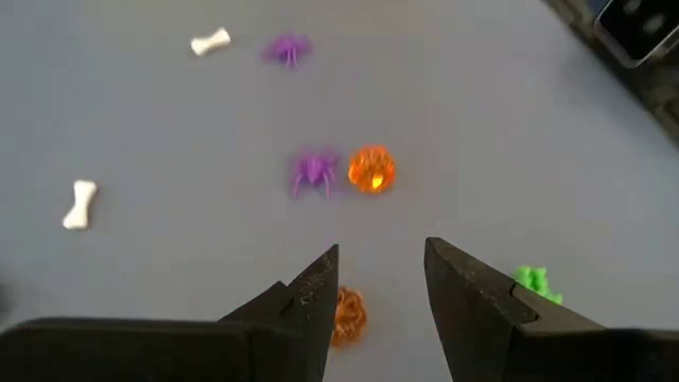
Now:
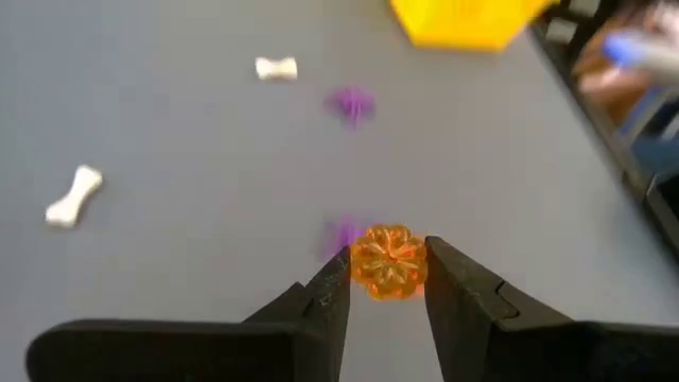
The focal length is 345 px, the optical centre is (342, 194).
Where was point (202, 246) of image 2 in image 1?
[190, 211]
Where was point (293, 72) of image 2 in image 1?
[226, 40]
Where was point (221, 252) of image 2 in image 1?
[207, 210]
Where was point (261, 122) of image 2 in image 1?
[210, 94]
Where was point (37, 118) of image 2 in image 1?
[28, 156]
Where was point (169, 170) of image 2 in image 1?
[146, 161]
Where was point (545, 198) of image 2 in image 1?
[492, 71]
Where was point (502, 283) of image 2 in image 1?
on the gripper
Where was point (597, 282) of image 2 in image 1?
[552, 131]
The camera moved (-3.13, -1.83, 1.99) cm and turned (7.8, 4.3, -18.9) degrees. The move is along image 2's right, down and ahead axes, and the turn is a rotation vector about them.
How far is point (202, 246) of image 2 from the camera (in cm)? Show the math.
In image 1: (190, 211)
Lens distortion: small
Without the rotation = (190, 211) rotated by (-7.8, -4.3, 18.9) degrees = (152, 202)
Parallax in x = 152 - 202 = -50 px
Pixels from centre = 152 - 342 = -190 px
Depth = (focal length * move right - pixels from centre * move ahead) / parallax = (345 * (-3.13) - (-190) * 1.99) / (-50) = (-1079.85 - (-378.1)) / (-50) = -701.75 / (-50) = 14.0 cm
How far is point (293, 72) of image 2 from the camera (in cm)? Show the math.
In image 1: (226, 40)
Lens distortion: small
Without the rotation = (226, 40) rotated by (-7.8, -4.3, 18.9) degrees = (252, 58)
Parallax in x = 252 - 293 = -41 px
Pixels from centre = 252 - 342 = -90 px
Depth = (focal length * move right - pixels from centre * move ahead) / parallax = (345 * (-3.13) - (-90) * 1.99) / (-41) = (-1079.85 - (-179.1)) / (-41) = -900.75 / (-41) = 22.0 cm
